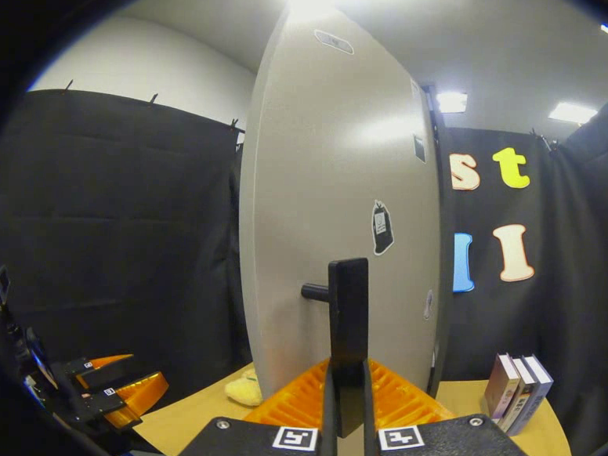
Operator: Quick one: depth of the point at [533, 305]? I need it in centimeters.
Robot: 69.7 cm
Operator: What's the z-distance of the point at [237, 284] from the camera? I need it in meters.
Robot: 1.195 m
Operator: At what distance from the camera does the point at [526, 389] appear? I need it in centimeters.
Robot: 25.0 cm
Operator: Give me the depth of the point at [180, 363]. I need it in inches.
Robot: 33.0 in
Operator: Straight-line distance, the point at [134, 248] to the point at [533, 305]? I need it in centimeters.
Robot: 170.3 cm
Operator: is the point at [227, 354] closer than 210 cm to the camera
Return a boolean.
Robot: True
